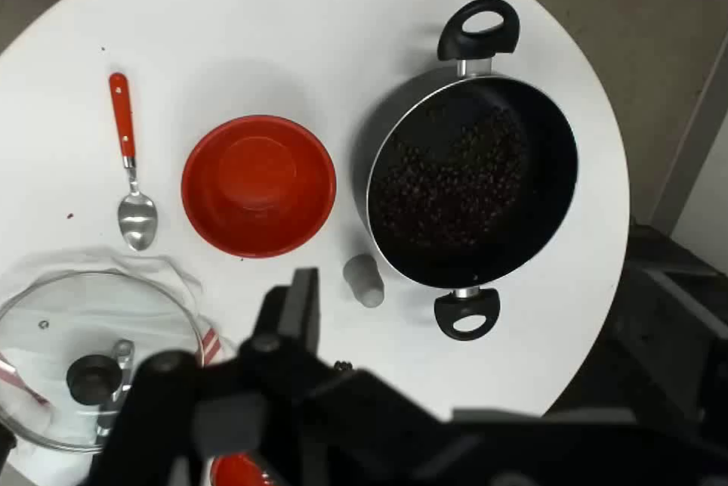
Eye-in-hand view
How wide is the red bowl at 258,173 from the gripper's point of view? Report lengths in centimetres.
16.1 centimetres.
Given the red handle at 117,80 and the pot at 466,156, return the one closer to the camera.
The red handle.
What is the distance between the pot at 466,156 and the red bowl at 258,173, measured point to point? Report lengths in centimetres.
25.2 centimetres.
